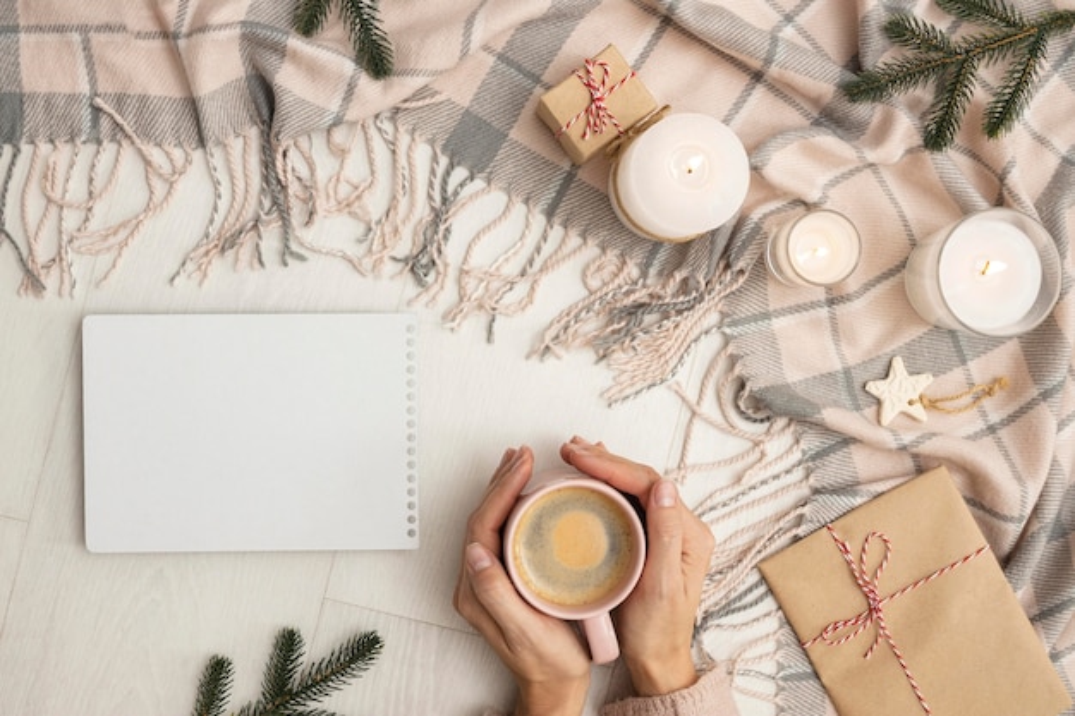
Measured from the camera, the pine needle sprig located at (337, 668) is 95.5 cm away.
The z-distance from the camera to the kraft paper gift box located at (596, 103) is 95.2 cm.
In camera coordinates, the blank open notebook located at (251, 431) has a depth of 96.4 cm.
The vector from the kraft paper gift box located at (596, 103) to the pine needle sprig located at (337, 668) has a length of 38.4 cm.
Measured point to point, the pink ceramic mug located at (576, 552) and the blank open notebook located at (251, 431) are 22.1 cm apart.
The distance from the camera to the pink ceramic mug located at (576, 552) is 90.1 cm.
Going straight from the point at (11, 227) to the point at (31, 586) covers 22.4 cm.
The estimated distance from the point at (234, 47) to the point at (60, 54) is 10.7 cm.
